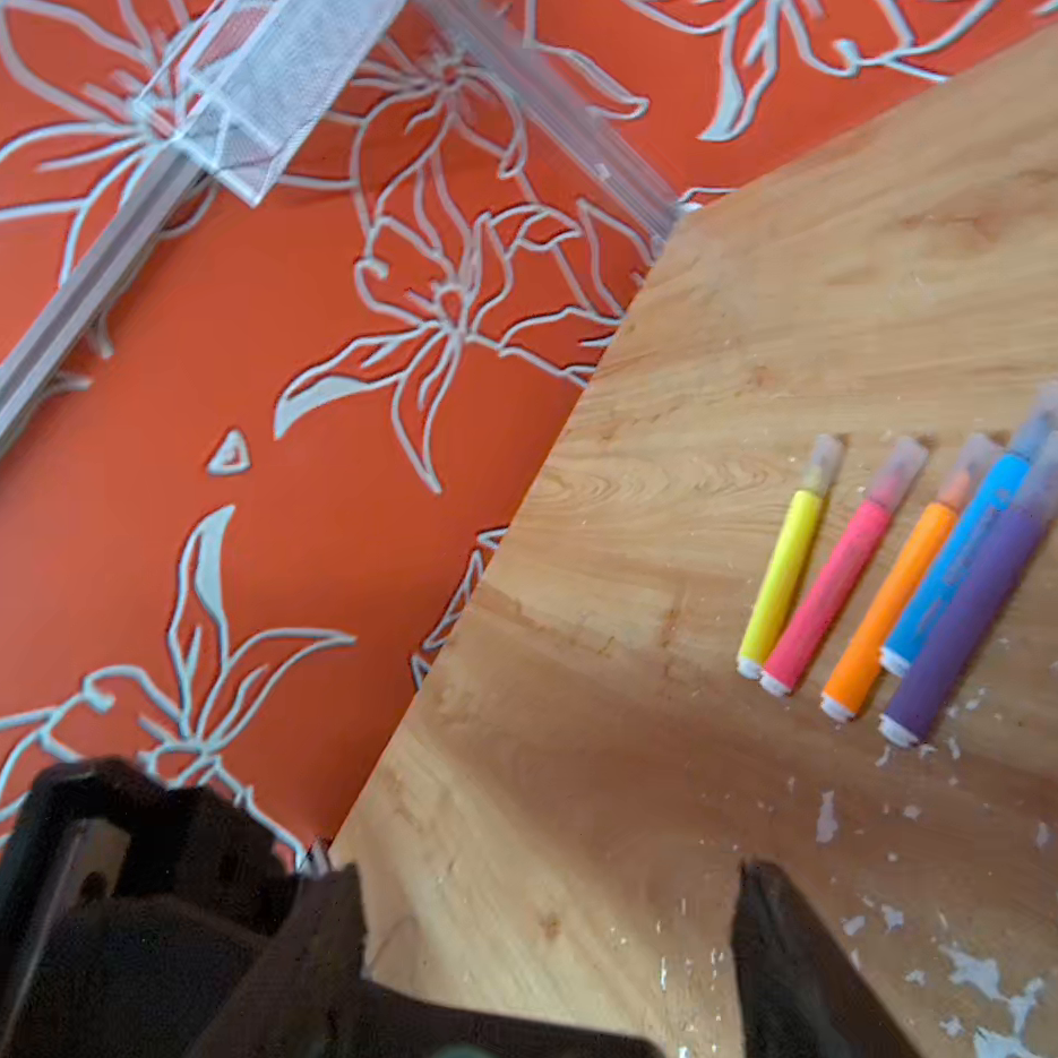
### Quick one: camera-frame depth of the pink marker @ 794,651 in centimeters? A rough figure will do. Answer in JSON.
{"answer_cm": 36}

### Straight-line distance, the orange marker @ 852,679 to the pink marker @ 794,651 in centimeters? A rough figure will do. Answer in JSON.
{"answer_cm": 4}

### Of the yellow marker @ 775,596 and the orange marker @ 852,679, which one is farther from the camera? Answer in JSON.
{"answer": "yellow marker"}

